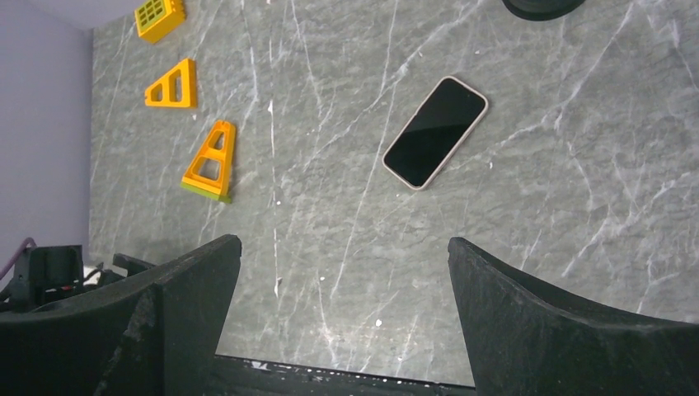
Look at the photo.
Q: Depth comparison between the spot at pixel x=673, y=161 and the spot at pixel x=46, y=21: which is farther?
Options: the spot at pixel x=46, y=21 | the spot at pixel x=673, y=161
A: the spot at pixel x=46, y=21
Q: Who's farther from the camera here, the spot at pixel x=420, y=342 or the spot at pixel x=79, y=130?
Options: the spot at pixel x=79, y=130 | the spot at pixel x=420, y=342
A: the spot at pixel x=79, y=130
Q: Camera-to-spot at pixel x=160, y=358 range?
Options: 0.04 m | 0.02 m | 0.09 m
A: 0.09 m
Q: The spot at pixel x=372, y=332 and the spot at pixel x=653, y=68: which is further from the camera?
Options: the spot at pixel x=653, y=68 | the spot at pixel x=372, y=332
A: the spot at pixel x=372, y=332
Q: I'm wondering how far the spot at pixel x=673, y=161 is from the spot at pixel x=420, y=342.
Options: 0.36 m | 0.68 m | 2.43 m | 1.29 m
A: 0.36 m
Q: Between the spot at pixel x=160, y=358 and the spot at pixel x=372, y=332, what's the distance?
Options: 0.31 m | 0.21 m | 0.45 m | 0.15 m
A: 0.45 m
